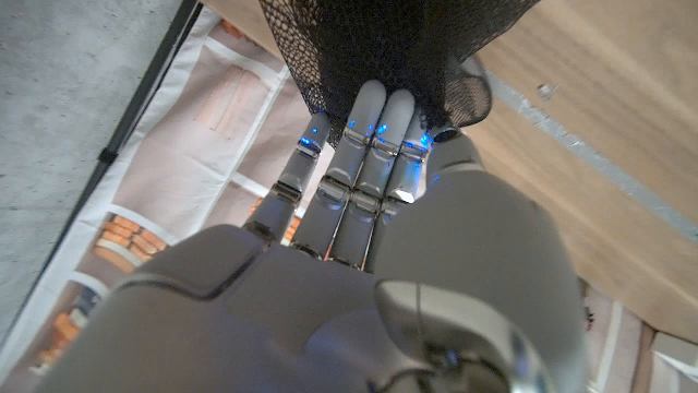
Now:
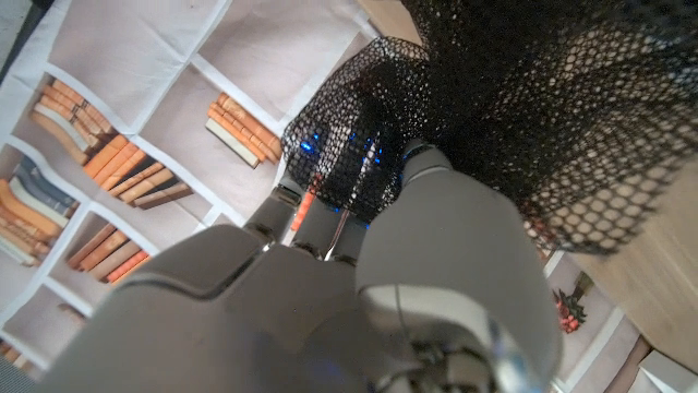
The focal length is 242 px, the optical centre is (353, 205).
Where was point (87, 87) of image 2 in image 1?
[143, 216]
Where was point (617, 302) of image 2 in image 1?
[613, 297]
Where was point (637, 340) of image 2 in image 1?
[641, 326]
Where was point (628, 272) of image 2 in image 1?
[611, 271]
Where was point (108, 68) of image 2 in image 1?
[161, 197]
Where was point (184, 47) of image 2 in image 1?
[224, 169]
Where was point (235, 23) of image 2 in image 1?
[263, 144]
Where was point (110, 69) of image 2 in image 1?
[163, 198]
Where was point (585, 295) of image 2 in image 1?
[586, 296]
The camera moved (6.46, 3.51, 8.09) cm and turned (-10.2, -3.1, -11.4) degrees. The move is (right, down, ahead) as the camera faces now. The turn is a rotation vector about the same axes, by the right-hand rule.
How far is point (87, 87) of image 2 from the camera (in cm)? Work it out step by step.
Same point in image 1: (143, 216)
Lens distortion: small, but non-square pixels can throw off triangulation
Depth by eye ≈ 38.9 cm
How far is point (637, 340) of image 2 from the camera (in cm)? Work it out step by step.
Same point in image 1: (641, 326)
Lens distortion: small, but non-square pixels can throw off triangulation
Depth by eye ≈ 46.3 cm
